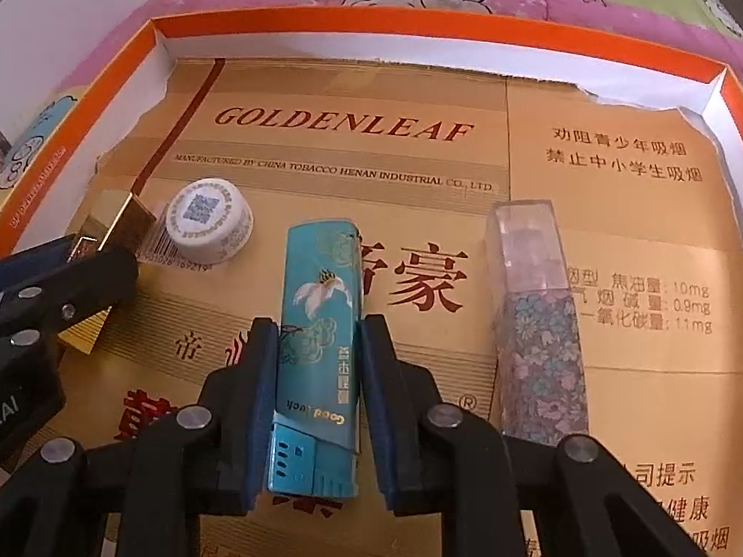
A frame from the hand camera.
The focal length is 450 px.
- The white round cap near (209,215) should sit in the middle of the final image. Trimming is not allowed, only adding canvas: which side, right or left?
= left
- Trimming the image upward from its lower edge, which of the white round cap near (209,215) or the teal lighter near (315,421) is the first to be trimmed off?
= the teal lighter
